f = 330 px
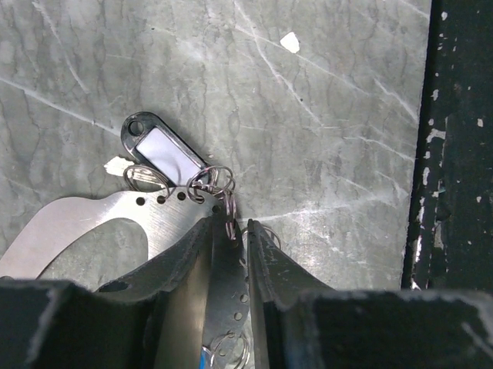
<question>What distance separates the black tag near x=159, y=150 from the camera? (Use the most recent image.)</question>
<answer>6.3 in.</answer>
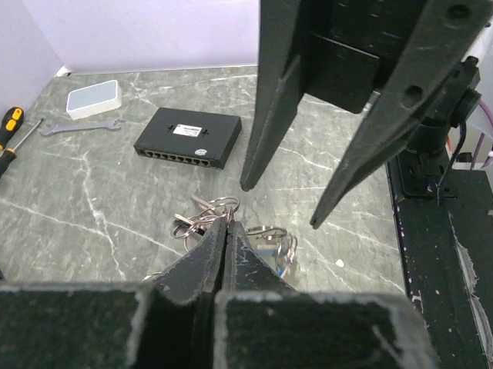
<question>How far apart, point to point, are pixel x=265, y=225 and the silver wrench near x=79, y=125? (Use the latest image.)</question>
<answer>17.0 in.</answer>
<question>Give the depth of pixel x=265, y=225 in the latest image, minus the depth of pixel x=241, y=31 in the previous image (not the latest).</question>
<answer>11.8 in.</answer>
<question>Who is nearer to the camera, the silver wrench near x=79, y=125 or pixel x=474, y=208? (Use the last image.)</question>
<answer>Pixel x=474, y=208.</answer>
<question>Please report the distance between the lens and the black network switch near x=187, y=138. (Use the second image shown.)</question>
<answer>21.6 in.</answer>
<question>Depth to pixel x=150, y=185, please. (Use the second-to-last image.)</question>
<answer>6.4 in.</answer>
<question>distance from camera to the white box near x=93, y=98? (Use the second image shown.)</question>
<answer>26.1 in.</answer>
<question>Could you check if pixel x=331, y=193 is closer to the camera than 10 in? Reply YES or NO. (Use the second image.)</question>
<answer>YES.</answer>
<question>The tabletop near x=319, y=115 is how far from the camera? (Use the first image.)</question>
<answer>6.7 in.</answer>
